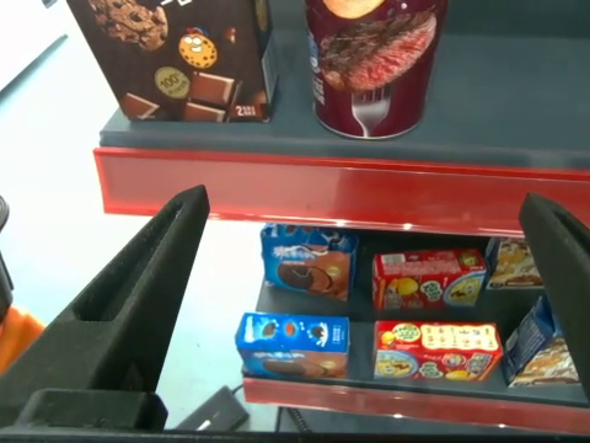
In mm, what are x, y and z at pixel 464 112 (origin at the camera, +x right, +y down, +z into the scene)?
(98, -63, 225)

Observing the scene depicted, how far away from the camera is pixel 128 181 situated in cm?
24.4

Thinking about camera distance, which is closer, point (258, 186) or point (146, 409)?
point (146, 409)

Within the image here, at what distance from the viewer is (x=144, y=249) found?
0.10m

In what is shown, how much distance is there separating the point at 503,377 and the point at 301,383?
10.44 inches

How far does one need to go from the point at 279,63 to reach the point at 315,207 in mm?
110

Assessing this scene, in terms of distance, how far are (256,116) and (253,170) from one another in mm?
32

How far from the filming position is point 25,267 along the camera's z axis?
1398 mm

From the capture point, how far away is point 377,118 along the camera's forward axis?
0.681ft

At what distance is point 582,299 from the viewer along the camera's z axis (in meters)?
0.09

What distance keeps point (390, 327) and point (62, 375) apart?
0.45 meters

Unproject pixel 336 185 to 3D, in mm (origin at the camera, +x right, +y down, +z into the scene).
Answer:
(23, -20, 221)

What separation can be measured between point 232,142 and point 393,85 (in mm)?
91

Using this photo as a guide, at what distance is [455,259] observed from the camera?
52.9 centimetres

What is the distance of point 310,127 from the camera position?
0.750 ft

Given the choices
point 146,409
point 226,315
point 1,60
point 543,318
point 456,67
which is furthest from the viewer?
point 1,60

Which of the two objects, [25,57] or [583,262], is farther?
[25,57]

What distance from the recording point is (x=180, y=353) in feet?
3.76

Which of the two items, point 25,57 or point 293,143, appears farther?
point 25,57

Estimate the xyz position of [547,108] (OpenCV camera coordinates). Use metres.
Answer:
(0.148, -0.066, 0.223)

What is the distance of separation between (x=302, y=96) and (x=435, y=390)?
0.43 metres

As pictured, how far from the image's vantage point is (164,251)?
0.327 ft

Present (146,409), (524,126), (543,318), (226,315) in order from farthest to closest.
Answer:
(226,315) → (543,318) → (524,126) → (146,409)
